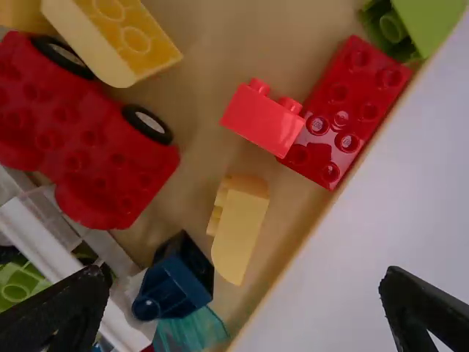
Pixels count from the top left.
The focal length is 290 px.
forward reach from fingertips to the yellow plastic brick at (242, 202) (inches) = 1.7
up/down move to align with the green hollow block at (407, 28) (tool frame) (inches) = up by 3.0
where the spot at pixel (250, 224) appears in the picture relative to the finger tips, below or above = above
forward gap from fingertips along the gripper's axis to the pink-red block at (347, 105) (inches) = 2.3
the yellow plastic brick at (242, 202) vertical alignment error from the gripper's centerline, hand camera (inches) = up by 0.2
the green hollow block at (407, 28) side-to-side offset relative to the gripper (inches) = right by 2.7
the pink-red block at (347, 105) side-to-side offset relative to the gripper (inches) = right by 1.9
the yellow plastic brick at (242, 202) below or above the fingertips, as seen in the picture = above
